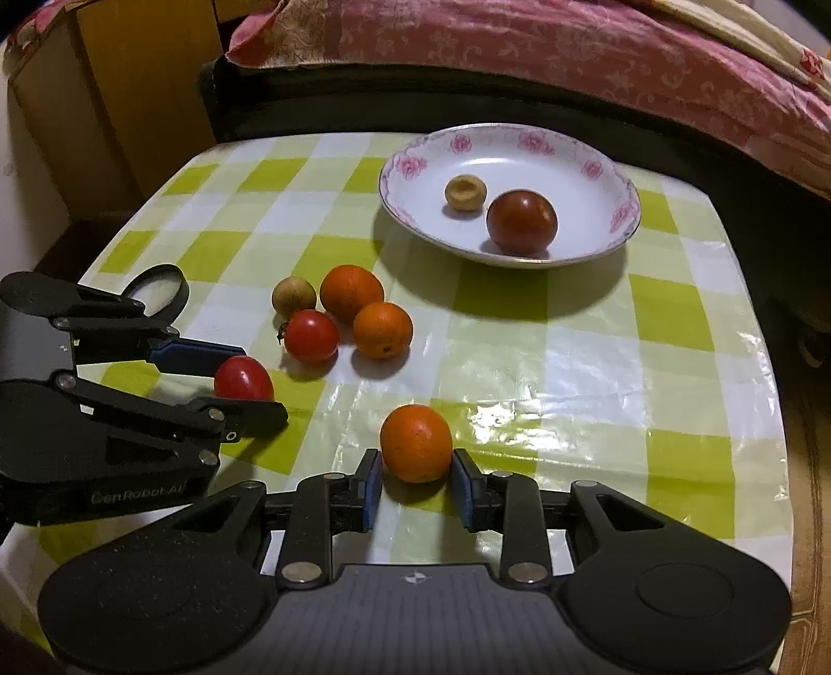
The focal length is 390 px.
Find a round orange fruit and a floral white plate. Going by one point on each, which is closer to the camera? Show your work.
Round orange fruit: pixel (415, 442), depth ≈ 13.8 cm
Floral white plate: pixel (410, 166), depth ≈ 26.9 cm
Depths: 13.8 < 26.9
Closer to the camera: round orange fruit
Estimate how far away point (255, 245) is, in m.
0.264
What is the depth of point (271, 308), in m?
0.229
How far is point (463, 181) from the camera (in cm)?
24.2
